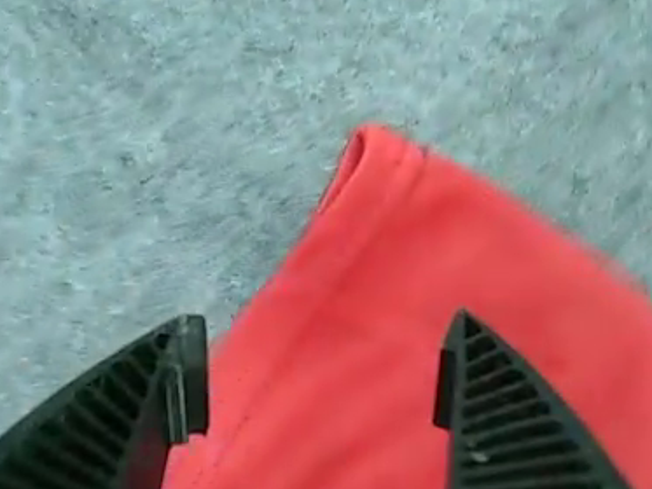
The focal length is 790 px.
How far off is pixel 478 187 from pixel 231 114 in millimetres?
67

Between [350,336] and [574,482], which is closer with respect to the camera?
[574,482]

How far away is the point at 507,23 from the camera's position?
20.7 centimetres

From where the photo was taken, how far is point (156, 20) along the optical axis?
0.181 metres

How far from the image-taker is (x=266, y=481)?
20.0 centimetres

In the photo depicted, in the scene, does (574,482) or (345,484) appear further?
(345,484)

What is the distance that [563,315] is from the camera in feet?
0.704

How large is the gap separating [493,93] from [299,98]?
5.1 cm

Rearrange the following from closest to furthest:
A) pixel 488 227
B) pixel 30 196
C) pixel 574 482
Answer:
pixel 574 482, pixel 30 196, pixel 488 227

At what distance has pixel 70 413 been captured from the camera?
10.3 cm

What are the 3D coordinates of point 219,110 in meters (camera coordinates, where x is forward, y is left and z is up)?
(0.189, 0.026, 0.032)

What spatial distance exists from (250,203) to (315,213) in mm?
17

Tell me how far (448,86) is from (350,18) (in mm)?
31

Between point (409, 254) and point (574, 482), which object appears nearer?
point (574, 482)

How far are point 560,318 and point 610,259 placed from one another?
0.027 m

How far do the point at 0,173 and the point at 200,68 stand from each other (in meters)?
0.052

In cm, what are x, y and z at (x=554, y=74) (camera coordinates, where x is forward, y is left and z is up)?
(21.3, -5.9, 4.4)

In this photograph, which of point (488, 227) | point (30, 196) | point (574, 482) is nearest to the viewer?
point (574, 482)

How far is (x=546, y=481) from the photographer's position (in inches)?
3.75

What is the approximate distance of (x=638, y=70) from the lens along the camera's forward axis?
22.0cm

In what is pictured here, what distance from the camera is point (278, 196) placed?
0.197 metres

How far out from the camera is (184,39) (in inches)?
7.22

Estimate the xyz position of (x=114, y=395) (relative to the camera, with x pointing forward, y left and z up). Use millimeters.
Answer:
(111, 30, -21)
